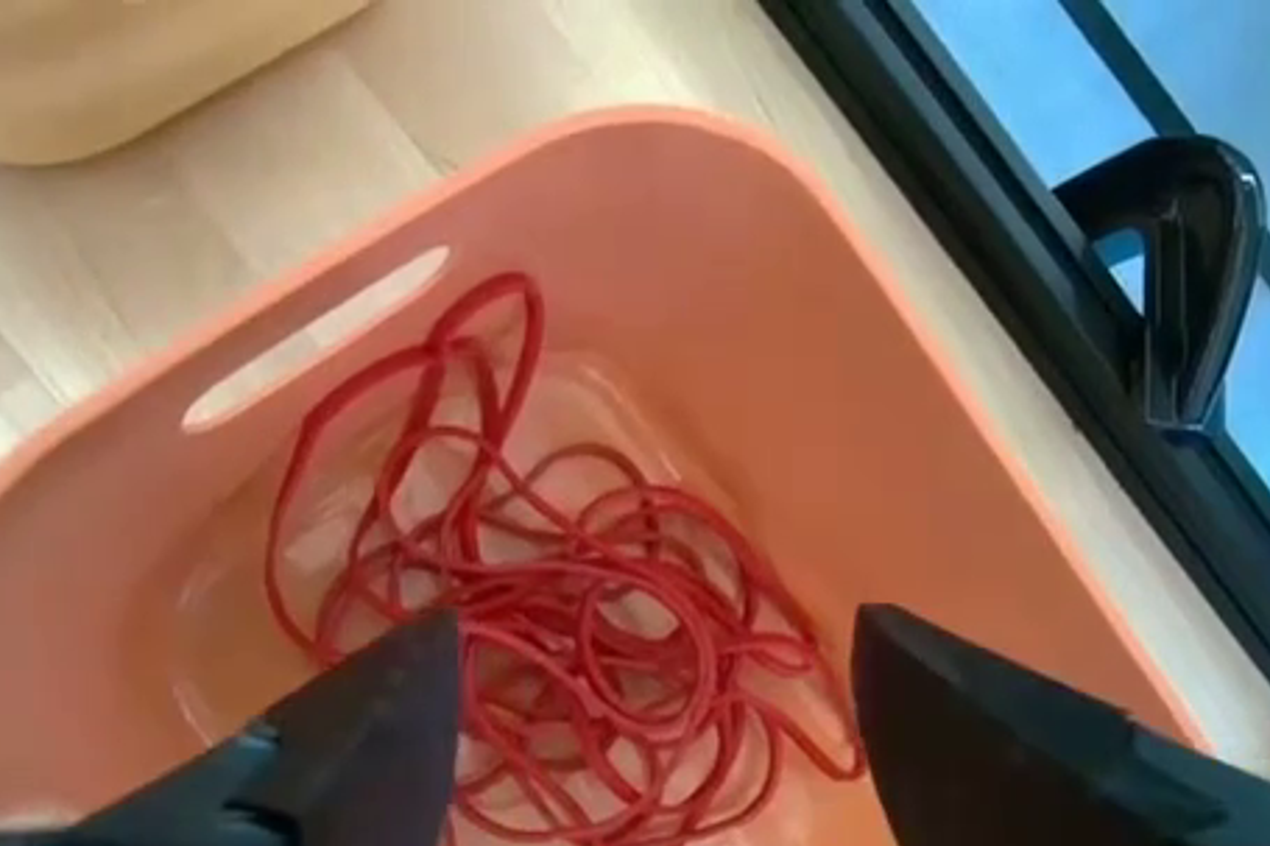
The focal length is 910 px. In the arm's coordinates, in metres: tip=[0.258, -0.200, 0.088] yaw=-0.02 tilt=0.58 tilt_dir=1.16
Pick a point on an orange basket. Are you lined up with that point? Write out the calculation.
Orange basket: pixel (87, 654)
Spot straight below the gripper: (520, 652)
Gap right in the picture ≈ -0.077 m
Gap up in the picture ≈ -0.002 m
Picture right, in the arm's axes = (cos(yaw), sin(yaw)) = (cos(-0.02), sin(-0.02)) = (1.000, -0.020)
Picture up, in the arm's axes = (-sin(yaw), cos(yaw)) = (0.020, 1.000)
Move = gap right × picture right + gap up × picture up = -0.077 × (1.000, -0.020) + (-0.002) × (0.020, 1.000) = (-0.077, 0.000) m
Target = tip + move = (0.258, -0.200) + (-0.077, 0.000) = (0.181, -0.200) m
Distance to move = √((-0.077)² + 0.000²) = 0.077 m
Lined up (within 0.02 m)? 0.077 ≥ 0.02, so no
